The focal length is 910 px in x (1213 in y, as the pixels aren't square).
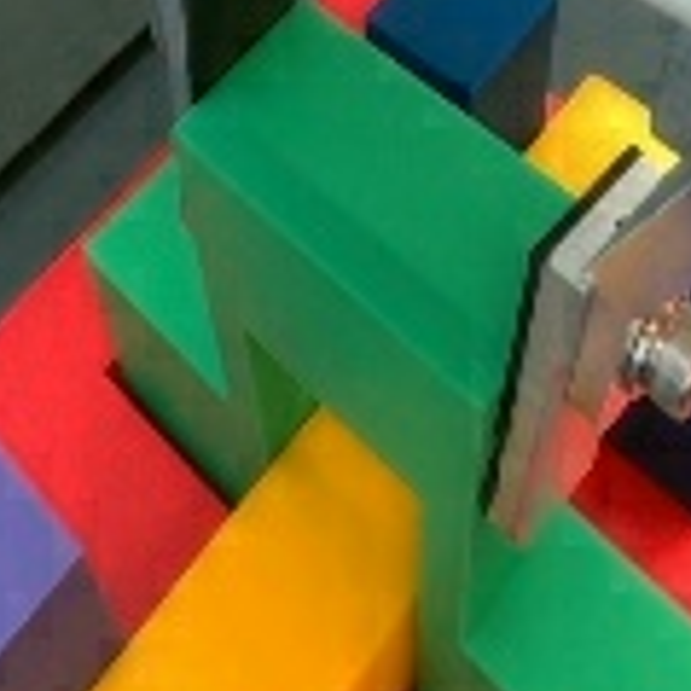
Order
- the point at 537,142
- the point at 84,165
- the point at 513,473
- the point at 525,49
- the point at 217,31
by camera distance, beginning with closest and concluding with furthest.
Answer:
the point at 513,473, the point at 217,31, the point at 525,49, the point at 537,142, the point at 84,165

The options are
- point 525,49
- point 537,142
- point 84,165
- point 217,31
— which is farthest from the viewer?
point 84,165

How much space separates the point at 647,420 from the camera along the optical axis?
0.201m

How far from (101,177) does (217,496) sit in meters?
0.145

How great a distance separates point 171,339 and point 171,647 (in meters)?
0.060

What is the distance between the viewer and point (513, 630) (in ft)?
0.562

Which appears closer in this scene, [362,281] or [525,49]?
[362,281]

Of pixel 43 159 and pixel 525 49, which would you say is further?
pixel 43 159

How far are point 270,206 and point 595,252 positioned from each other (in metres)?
0.053

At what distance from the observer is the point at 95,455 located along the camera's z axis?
8.82 inches

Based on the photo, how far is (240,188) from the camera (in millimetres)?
146

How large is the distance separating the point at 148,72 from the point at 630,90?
7.25 inches

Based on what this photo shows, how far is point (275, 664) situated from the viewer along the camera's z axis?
0.166 meters

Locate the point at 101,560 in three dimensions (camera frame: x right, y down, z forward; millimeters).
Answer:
(-58, 38, 211)

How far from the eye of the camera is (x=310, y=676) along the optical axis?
16.5 cm

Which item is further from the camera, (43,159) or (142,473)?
(43,159)

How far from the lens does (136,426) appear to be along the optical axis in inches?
8.93

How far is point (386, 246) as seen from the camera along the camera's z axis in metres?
0.139

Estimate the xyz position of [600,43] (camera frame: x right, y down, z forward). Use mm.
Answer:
(96, -84, 360)

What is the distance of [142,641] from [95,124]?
0.226 m

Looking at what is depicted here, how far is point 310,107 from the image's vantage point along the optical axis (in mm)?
153

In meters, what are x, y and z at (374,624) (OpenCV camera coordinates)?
(0.005, 0.040, 0.169)

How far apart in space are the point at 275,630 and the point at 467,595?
37 millimetres
